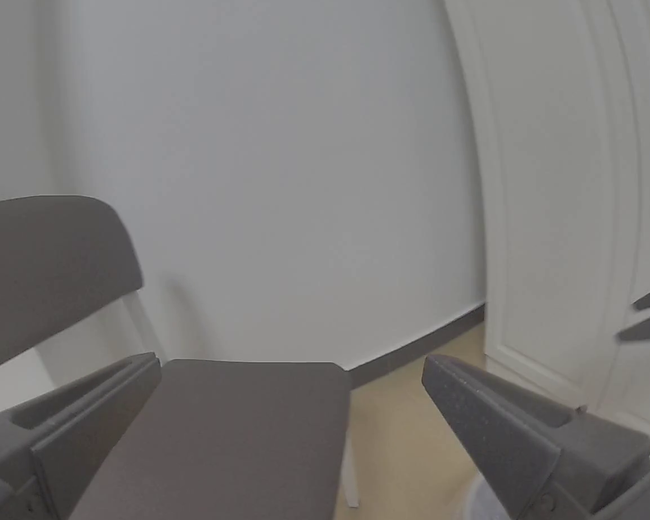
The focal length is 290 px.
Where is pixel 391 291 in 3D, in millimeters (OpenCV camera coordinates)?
(216, 104, 947)

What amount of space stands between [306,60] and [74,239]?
0.69m

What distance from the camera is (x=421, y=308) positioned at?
1020 millimetres

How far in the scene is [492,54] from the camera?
0.53m

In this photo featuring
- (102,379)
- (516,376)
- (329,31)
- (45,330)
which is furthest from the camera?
(516,376)

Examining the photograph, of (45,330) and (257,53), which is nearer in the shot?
(45,330)

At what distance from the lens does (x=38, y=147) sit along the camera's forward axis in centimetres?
42.5

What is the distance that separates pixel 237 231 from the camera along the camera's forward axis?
2.332 ft

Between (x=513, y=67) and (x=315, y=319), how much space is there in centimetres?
82.7

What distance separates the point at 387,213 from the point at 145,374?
0.84 m

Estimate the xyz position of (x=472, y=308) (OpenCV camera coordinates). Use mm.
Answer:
(600, 208, 1139)

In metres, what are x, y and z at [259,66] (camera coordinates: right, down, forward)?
(-0.158, -0.486, 0.617)

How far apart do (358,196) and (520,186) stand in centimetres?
42.5

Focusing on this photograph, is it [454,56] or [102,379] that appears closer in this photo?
[102,379]

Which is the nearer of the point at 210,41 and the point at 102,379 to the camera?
the point at 102,379

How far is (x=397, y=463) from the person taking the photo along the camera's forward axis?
696mm

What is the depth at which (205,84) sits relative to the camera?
0.58m

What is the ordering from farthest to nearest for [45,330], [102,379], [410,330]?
[410,330]
[45,330]
[102,379]

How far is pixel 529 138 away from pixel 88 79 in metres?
1.04

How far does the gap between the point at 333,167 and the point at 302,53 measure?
12.78 inches

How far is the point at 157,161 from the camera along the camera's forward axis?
590mm

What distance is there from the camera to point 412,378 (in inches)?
39.05

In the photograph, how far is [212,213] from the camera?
2.214 feet
